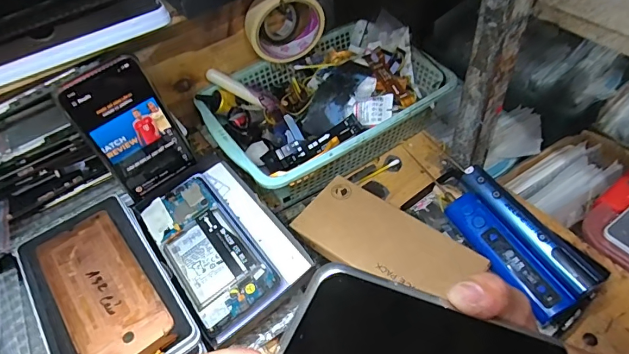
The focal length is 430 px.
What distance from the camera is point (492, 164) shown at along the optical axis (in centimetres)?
62.8

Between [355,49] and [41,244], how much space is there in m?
0.43

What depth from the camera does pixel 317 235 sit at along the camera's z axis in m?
0.41

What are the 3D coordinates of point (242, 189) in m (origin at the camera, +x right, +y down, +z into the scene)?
(-0.074, 0.013, 0.437)

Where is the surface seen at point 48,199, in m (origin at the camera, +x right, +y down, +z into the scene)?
(-0.244, 0.021, 0.391)

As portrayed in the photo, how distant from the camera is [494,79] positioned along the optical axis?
38.1 centimetres

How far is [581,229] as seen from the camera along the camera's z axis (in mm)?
478

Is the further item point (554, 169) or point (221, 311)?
point (554, 169)

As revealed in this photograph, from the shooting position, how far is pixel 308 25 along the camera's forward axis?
1.755 ft

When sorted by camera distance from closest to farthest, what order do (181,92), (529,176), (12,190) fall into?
1. (12,190)
2. (181,92)
3. (529,176)

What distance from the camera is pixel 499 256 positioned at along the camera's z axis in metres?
0.39

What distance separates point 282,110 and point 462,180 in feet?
0.74

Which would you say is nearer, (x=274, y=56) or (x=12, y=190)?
(x=12, y=190)

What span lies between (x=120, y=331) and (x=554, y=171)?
569 mm

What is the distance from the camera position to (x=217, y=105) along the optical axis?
502 millimetres

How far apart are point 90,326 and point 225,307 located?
108 millimetres

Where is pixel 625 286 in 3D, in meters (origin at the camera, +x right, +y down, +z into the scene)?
(0.285, 0.100, 0.391)

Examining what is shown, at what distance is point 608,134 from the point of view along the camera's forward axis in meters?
0.61

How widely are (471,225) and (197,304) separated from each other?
0.26 metres

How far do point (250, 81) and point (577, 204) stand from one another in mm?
450

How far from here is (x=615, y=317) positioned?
375mm

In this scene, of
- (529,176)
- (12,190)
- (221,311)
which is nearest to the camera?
(221,311)

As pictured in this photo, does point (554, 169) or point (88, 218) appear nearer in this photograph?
point (88, 218)
